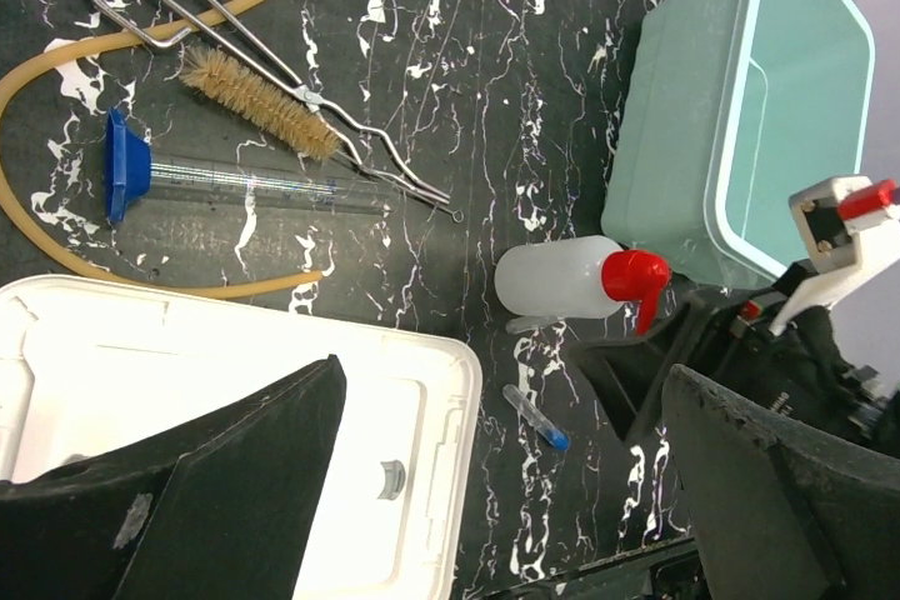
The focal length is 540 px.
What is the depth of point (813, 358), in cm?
26.1
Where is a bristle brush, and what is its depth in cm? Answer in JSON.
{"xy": [256, 100], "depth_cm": 32.3}
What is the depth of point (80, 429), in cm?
28.8
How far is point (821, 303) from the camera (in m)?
0.258
